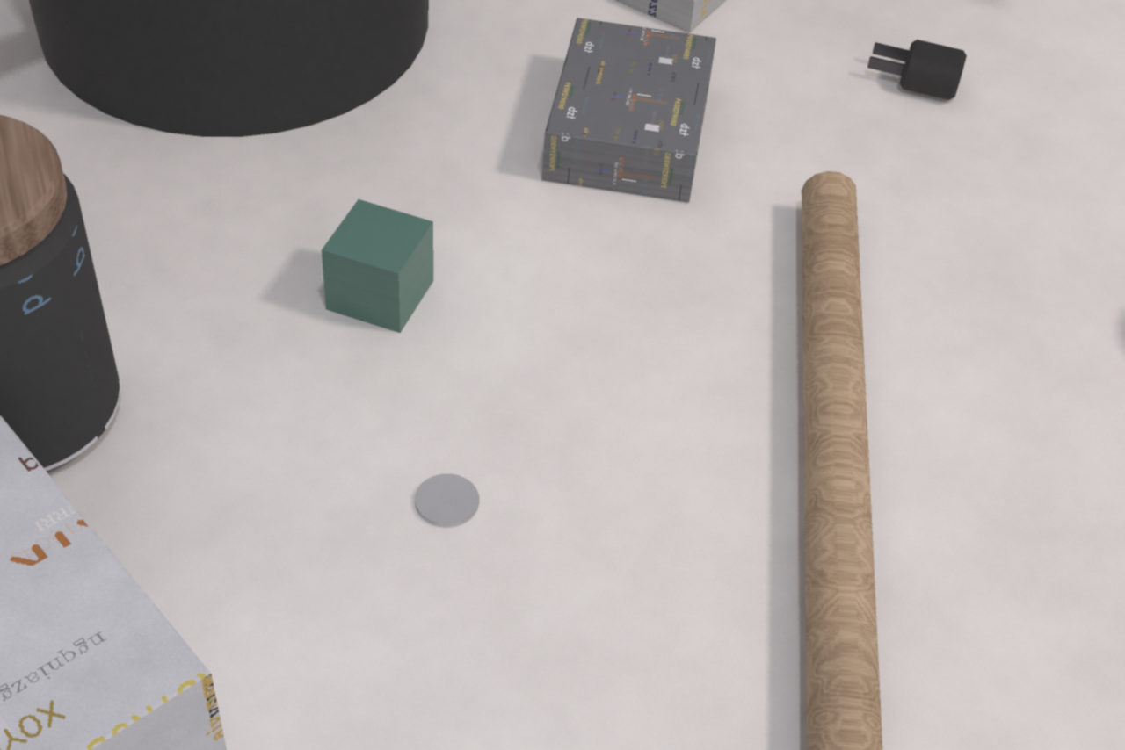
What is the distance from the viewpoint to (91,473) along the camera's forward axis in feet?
1.946

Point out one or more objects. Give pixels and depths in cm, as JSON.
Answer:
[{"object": "box", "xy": [629, 110], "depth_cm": 71.5}, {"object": "cube", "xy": [378, 265], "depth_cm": 62.9}]

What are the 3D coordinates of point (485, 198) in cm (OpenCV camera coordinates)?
(-3.5, -8.0, 71.2)

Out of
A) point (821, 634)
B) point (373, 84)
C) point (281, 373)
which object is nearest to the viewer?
point (821, 634)

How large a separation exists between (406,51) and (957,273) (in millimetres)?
284

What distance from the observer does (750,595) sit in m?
0.572

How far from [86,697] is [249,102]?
33.6 cm

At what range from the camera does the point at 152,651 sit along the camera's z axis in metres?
0.476

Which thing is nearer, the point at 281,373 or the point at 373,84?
the point at 281,373

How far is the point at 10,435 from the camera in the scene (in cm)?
53.0

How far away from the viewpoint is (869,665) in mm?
527

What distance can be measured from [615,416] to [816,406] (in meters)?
0.080

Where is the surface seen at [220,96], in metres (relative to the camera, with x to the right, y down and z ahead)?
(-0.156, -0.127, 0.713)

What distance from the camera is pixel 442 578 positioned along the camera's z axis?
57.0 centimetres

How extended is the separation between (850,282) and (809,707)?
0.661ft

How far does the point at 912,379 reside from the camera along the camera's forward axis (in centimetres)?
65.1

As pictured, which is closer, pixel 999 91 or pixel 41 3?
pixel 41 3

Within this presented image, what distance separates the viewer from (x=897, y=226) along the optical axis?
715mm
